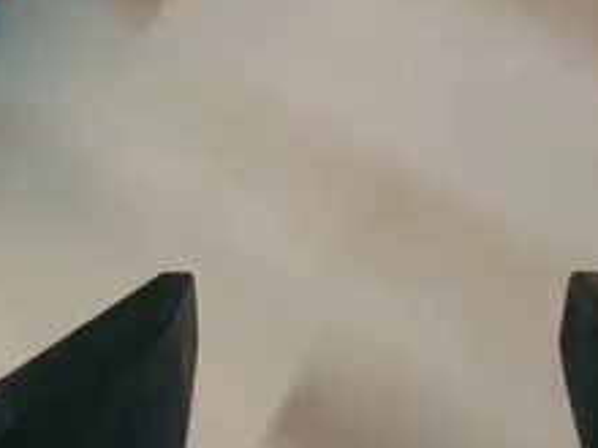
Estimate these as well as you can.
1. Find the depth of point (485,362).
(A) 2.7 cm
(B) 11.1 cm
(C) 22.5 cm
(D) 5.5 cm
C
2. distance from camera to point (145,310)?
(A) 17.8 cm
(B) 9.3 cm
B
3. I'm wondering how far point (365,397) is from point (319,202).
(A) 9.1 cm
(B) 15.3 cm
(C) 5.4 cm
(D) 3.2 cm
C
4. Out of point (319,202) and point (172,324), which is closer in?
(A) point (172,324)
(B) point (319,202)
A
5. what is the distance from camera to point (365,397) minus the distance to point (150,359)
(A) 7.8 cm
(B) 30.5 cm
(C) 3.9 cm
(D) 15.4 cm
D
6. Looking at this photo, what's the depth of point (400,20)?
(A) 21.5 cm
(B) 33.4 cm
A
